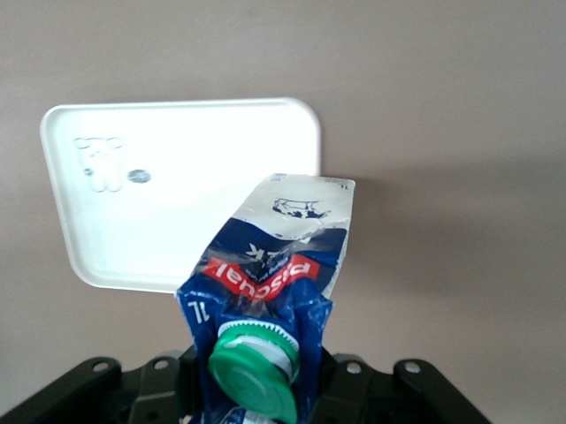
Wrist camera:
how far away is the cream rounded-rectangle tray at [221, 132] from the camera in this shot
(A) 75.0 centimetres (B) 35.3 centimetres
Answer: (B)
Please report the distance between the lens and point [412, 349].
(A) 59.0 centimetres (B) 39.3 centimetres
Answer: (B)
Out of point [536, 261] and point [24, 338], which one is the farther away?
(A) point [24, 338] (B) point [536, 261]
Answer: (A)
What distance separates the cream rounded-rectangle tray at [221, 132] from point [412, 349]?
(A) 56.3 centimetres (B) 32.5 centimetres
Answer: (B)
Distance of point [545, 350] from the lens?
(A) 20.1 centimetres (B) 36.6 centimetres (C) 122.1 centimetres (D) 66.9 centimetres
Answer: (B)
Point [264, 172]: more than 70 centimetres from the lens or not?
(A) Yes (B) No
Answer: (B)
